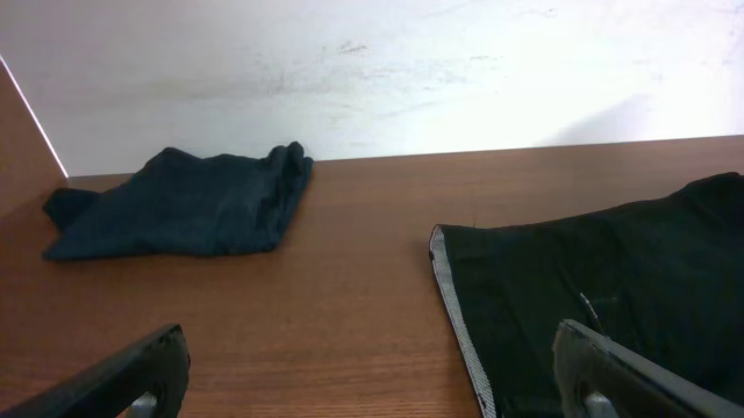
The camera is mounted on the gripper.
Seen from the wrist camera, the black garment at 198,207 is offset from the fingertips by 8.8 inches to the left.
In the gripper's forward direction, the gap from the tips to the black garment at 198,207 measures 14.1 inches.
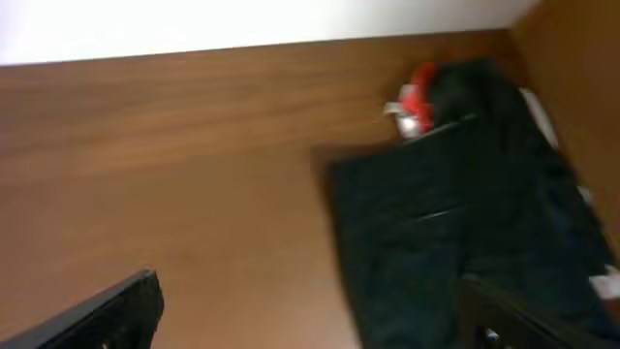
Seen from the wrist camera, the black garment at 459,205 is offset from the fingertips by 7.7 inches to the right.
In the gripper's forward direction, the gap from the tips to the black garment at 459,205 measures 11.0 inches.
